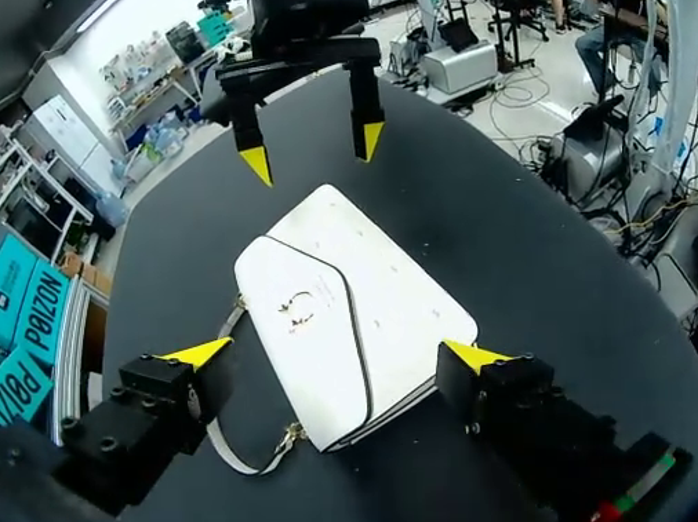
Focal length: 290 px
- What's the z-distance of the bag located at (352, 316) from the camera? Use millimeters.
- 196 mm
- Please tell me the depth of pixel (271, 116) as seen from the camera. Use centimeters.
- 56.9 cm
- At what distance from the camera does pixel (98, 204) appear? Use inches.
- 93.7 in
